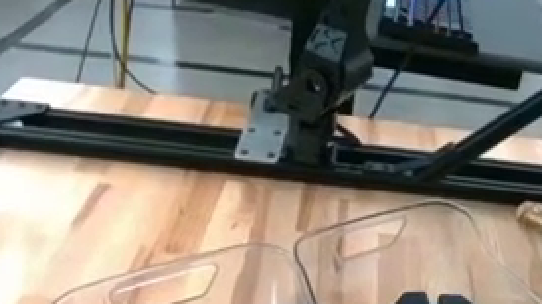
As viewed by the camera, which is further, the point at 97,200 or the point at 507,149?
the point at 507,149

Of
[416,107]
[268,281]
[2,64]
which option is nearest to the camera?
[268,281]

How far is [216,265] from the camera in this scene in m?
0.620

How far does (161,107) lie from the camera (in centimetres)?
89.0

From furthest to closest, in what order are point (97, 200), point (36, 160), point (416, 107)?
1. point (416, 107)
2. point (36, 160)
3. point (97, 200)

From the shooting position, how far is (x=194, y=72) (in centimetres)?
301.9

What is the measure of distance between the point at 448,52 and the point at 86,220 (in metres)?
0.579

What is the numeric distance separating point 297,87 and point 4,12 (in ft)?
10.050

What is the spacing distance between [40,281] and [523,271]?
0.460 metres

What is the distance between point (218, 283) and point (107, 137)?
0.281m

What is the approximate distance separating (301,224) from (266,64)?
2.521m

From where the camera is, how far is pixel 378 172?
741mm

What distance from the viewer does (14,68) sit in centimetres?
292.1

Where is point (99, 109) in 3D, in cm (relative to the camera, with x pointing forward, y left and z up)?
(87.4, 21.4, 5.2)

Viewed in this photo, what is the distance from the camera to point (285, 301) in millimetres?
581

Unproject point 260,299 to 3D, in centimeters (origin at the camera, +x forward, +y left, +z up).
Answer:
(58.0, 0.9, -13.4)

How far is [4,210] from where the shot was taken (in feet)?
2.241

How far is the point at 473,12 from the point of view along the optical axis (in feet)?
3.571

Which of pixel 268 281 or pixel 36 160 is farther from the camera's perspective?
pixel 36 160

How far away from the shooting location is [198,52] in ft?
10.546

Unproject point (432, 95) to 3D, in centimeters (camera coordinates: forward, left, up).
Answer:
(259.1, -66.3, 23.2)

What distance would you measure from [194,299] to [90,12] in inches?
123.64
